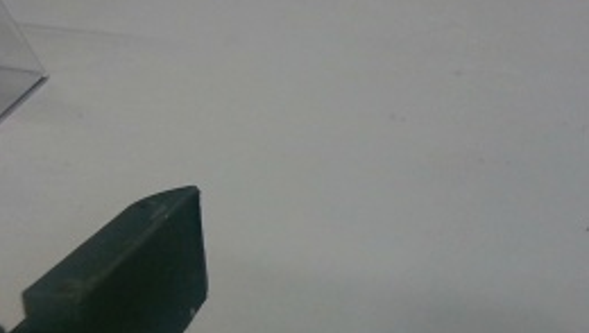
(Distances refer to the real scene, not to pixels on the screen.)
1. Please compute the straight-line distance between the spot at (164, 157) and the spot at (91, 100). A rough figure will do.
It comes to 3 inches.
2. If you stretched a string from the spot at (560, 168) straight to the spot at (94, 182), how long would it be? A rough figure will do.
Somewhere around 9 inches.
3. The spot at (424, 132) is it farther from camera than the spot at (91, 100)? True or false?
false
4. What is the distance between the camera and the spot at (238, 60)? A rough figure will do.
12 inches or so.
